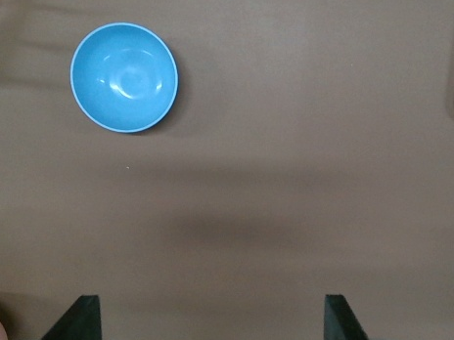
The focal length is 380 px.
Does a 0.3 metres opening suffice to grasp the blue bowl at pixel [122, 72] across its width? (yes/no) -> Yes.
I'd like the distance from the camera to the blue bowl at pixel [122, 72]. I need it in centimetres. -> Approx. 50.8 centimetres.
